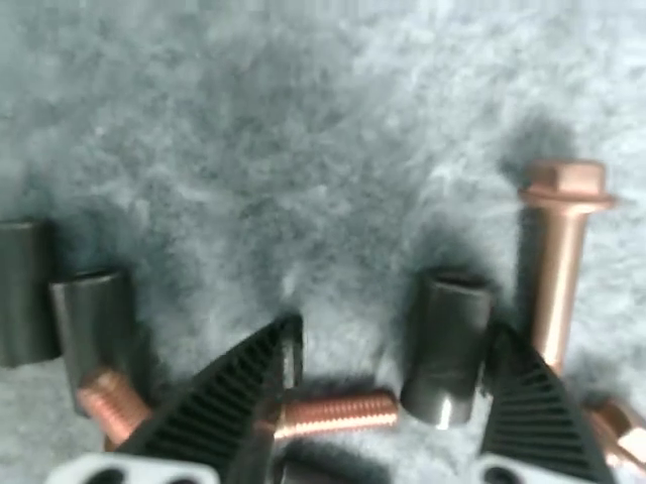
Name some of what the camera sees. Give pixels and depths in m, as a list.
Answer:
- sleeves [446,343]: 0.111 m
- bolts [558,262]: 0.108 m

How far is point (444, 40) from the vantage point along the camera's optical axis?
0.107 metres

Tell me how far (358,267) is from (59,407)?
0.101 metres

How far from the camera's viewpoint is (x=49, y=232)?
121 mm

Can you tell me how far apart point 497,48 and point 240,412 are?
98 mm

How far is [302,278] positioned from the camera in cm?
12.1

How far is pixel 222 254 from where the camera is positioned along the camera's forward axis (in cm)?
12.1

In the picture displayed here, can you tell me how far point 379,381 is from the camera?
0.126 m

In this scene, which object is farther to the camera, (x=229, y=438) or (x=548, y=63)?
(x=548, y=63)

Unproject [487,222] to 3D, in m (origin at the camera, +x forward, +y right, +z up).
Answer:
(0.115, 0.038, 0.005)

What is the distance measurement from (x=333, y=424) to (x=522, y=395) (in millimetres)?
51

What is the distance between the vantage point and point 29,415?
13.9 cm

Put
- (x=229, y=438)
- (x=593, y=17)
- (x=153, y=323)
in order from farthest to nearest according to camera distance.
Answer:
(x=153, y=323), (x=593, y=17), (x=229, y=438)

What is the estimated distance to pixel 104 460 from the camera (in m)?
0.069

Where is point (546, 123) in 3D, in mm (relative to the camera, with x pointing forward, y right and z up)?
(109, 50, 28)

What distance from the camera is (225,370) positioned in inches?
3.84
